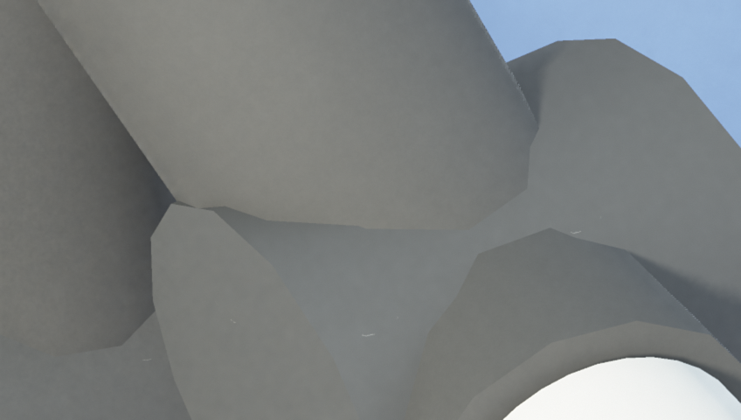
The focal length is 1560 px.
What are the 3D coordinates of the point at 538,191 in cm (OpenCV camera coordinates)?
(3.5, -0.4, 32.8)

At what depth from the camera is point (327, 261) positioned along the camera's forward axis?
1.012 ft

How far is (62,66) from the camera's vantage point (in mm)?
345

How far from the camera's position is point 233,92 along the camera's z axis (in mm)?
304

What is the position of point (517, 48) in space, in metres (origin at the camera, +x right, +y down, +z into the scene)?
(0.252, -0.276, 2.674)

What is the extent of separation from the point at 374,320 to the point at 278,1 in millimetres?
64

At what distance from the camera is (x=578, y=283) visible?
11.98 inches

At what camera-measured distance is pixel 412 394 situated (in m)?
0.303

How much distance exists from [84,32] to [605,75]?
4.70 inches

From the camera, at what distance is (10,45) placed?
1.104 feet

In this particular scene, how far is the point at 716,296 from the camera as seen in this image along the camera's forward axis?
33.8cm

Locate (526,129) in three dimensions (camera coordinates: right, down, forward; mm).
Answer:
(33, -17, 335)

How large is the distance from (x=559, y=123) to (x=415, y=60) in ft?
0.146

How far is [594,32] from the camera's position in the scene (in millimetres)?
2705

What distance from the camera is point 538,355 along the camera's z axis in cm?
28.7

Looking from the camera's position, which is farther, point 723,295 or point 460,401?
point 723,295

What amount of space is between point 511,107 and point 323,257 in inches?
2.18

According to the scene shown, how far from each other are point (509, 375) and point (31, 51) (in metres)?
0.129

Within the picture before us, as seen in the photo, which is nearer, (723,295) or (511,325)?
(511,325)

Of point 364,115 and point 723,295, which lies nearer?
point 364,115

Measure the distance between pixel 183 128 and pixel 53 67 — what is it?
0.048 meters
